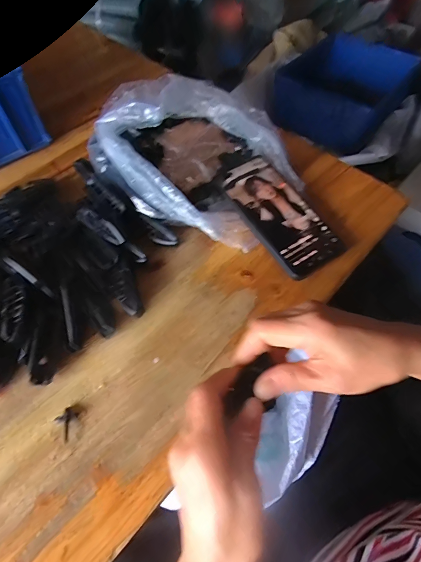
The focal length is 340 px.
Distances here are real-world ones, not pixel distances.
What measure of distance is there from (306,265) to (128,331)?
0.661ft

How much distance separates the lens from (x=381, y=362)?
0.742 ft

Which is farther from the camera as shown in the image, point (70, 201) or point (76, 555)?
point (70, 201)

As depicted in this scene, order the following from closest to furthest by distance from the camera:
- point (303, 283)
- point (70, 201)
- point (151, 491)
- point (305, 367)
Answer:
point (305, 367) → point (151, 491) → point (303, 283) → point (70, 201)

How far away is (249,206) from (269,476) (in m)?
0.386

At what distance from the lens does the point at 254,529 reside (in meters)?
0.199

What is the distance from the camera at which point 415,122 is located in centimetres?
82.3

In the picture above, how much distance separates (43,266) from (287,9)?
1.715 metres

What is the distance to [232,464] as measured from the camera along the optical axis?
20.5 centimetres

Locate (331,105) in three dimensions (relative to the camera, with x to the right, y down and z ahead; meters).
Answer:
(0.288, -0.417, 0.802)

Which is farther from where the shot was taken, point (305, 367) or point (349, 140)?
point (349, 140)

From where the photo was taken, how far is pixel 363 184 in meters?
0.455

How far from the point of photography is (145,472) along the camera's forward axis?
0.276m

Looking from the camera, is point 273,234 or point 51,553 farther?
point 273,234

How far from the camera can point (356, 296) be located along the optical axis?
29.04 inches

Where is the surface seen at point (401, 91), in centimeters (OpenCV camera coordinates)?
(56.0, -55.6, 99.0)

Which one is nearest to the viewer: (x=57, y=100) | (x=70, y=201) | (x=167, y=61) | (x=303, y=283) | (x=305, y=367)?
(x=305, y=367)

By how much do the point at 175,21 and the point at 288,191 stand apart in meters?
0.772

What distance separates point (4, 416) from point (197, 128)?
440 millimetres

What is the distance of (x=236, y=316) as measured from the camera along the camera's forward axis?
0.348 meters

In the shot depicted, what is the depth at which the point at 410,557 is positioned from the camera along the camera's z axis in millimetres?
266

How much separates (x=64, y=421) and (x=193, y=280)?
18.1 cm

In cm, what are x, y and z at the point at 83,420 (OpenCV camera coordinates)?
(-11.2, 12.3, 29.7)
